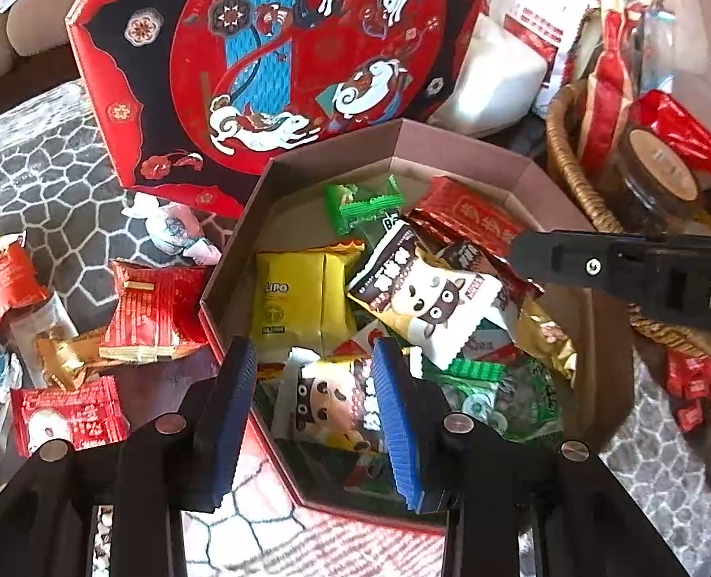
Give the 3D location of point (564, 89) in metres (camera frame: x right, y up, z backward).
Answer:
(0.231, 0.204, -0.346)

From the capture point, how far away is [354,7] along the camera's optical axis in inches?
6.88

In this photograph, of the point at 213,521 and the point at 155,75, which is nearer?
the point at 155,75

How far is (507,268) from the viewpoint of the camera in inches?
10.14

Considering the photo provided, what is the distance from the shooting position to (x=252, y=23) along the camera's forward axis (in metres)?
0.154

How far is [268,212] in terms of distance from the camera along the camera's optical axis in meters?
0.254

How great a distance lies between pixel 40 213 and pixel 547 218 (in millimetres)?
421

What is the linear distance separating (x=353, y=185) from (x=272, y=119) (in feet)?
0.266

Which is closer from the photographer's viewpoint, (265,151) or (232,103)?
(232,103)

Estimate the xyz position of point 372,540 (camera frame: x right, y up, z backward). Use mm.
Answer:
(14, -148, -200)

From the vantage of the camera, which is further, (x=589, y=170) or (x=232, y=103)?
(x=589, y=170)

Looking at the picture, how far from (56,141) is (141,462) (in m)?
0.392

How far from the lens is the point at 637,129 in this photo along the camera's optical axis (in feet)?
0.874

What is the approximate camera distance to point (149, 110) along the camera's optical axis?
0.532ft

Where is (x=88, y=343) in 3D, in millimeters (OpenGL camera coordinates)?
(-156, -37, -196)

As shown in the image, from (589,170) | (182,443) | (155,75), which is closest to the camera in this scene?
(182,443)

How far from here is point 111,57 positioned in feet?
0.420

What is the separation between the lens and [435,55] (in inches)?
9.40

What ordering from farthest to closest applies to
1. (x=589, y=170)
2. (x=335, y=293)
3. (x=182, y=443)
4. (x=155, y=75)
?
(x=589, y=170), (x=335, y=293), (x=155, y=75), (x=182, y=443)

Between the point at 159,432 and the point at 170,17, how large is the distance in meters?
0.164

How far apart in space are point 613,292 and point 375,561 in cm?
18.9

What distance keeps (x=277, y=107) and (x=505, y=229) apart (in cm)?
18.2

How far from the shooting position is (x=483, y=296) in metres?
0.201
